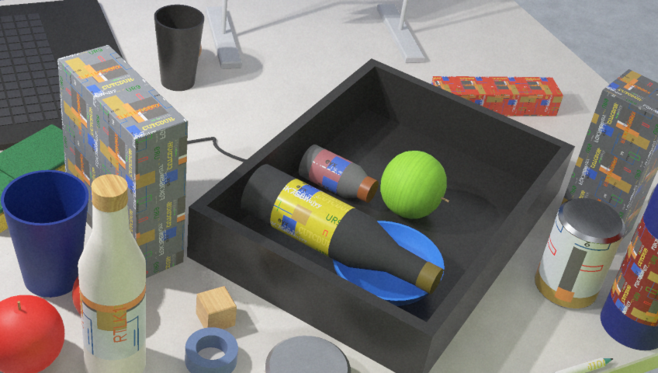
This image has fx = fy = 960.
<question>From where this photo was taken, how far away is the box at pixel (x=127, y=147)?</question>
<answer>943 millimeters.</answer>
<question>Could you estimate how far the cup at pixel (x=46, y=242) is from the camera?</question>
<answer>954 millimeters.</answer>
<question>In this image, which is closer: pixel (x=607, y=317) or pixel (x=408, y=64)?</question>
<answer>Pixel (x=607, y=317).</answer>
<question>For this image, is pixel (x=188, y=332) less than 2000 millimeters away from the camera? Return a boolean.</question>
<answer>True</answer>
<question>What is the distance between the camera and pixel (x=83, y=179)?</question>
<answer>1071 millimeters.</answer>
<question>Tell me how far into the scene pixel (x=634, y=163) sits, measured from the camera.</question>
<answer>1097 millimeters.</answer>
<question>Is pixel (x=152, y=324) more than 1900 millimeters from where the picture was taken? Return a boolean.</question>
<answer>False</answer>
